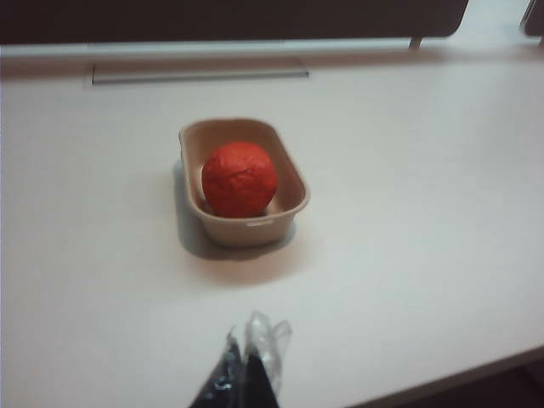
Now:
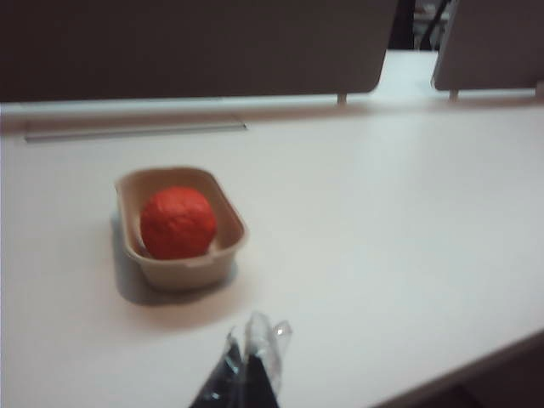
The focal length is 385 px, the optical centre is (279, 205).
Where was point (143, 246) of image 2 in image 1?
[204, 200]
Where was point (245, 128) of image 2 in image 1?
[308, 76]
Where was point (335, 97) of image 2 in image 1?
[409, 41]
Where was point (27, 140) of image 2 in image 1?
[94, 83]
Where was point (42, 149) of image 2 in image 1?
[108, 92]
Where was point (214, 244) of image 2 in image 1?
[274, 202]
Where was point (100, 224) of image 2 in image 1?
[164, 173]
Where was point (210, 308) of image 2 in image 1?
[267, 267]
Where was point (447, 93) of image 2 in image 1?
[538, 40]
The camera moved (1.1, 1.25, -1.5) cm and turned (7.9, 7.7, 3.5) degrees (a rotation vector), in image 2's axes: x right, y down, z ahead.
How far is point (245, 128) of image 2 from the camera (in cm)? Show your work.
Same point in image 1: (308, 76)
Lens distortion: small
Without the rotation = (308, 76) rotated by (-7.9, -7.7, -3.5) degrees = (250, 133)
Parallax in x = 250 - 245 = 5 px, too small to triangulate
Estimated depth ≈ 77.5 cm
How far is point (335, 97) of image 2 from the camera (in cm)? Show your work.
Same point in image 1: (409, 41)
Lens distortion: small
Without the rotation = (409, 41) rotated by (-7.9, -7.7, -3.5) degrees = (341, 99)
Parallax in x = 341 - 335 = 6 px, too small to triangulate
Estimated depth ≈ 104.5 cm
